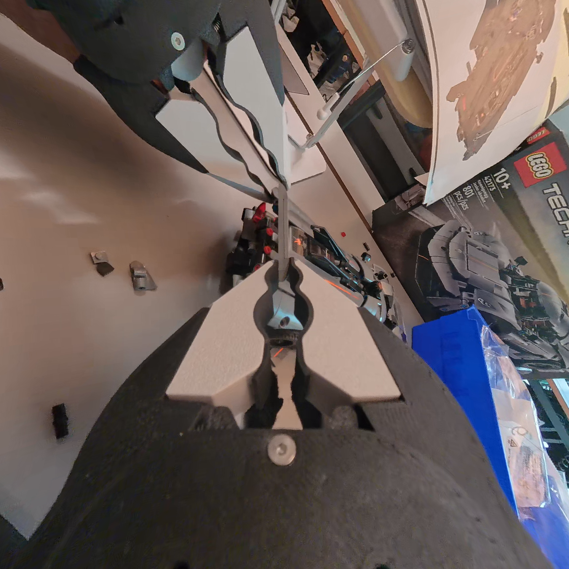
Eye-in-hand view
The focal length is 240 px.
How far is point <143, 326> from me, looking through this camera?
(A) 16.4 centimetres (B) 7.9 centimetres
A
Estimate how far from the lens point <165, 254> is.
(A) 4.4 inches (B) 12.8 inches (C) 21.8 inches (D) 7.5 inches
D
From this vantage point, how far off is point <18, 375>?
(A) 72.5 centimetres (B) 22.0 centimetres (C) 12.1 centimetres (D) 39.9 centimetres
C
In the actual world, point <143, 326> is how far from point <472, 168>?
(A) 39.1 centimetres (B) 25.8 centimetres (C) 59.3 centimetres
A
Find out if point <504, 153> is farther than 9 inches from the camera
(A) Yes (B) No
A
